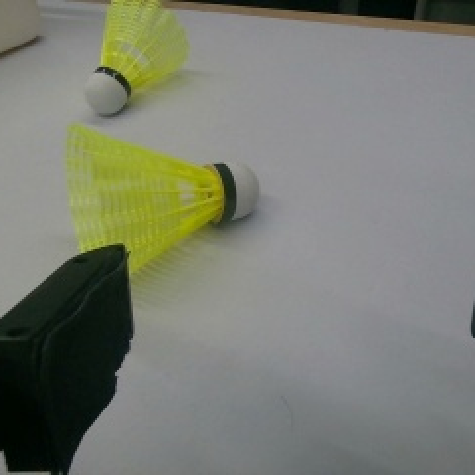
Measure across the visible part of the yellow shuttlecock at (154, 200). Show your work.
Real size ≈ 4.6 cm
Edges: (137, 270), (165, 156)
Size in the image = sqrt((165 - 137)^2 + (270 - 156)^2) = 117 px
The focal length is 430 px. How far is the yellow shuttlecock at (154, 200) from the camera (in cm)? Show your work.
Depth = focal length * real size / size in the image = 430 * 4.6 / 117 = 16.9 cm
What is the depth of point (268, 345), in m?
0.152
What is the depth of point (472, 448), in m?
0.123
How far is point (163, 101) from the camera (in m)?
0.300
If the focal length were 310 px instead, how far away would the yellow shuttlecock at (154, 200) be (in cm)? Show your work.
Depth = focal length * real size / size in the image = 310 * 4.6 / 117 = 12.2 cm
